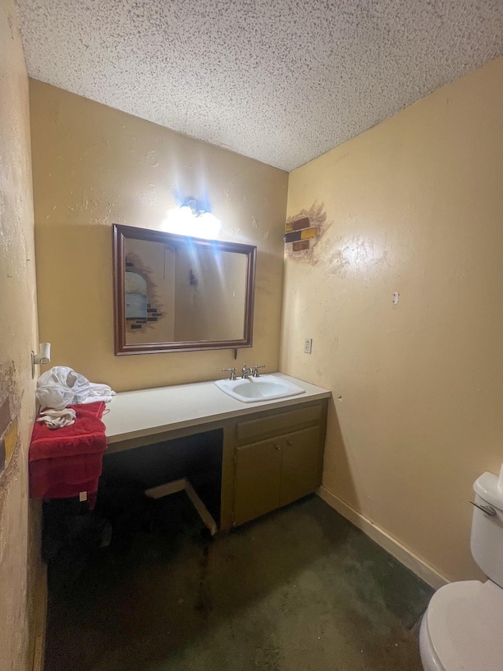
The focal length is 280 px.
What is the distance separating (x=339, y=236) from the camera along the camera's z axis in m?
1.79

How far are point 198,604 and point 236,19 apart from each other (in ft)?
7.76

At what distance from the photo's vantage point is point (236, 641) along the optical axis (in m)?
1.14

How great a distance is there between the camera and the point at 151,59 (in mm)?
1197

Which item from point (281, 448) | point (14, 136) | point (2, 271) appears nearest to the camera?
point (2, 271)

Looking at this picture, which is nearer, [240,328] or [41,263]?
[41,263]

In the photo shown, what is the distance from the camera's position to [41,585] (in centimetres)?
120

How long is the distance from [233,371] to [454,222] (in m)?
1.48

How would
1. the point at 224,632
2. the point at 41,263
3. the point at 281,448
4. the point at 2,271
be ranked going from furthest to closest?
the point at 281,448
the point at 41,263
the point at 224,632
the point at 2,271

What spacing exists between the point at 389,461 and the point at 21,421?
5.48 ft

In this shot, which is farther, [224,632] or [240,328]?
[240,328]

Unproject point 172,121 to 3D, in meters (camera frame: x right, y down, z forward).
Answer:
(-0.45, -1.23, 1.61)

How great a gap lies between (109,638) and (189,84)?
2416 millimetres

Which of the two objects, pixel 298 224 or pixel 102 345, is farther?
pixel 298 224

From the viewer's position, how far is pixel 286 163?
203cm

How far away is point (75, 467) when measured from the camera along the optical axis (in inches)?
44.8

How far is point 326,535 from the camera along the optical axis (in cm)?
167

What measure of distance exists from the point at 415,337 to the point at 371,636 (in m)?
1.31

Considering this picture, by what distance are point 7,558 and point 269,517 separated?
1488 mm

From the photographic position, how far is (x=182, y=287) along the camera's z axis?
5.93ft

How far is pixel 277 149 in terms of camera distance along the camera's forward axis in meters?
1.85

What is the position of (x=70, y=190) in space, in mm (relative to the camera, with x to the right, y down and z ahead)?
(-944, -757, 1466)

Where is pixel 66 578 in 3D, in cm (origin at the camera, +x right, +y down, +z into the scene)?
(-88, 116, 135)
